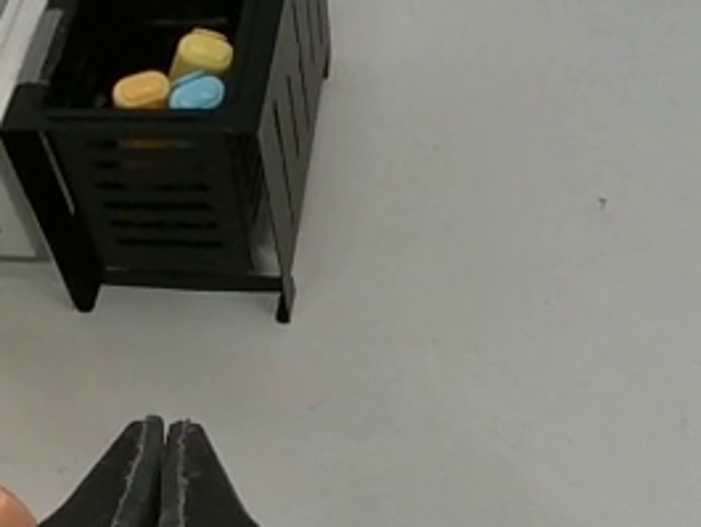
est. distance the surface at (167, 154) to the surface at (35, 411)	14.5 cm.
camera-nearest of the surface at (167, 154) and the surface at (376, 131)	The surface at (167, 154).
sensor-to-surface at (210, 170) distance	43.1 cm.
dist the surface at (398, 398) to the surface at (305, 123)	15.3 cm.
the surface at (398, 398) distance from viewpoint	47.2 cm.
camera-to-surface at (249, 390) distance	47.8 cm.
estimated depth of the surface at (305, 123)	53.5 cm.
the surface at (35, 411) z distance from camera	47.5 cm.
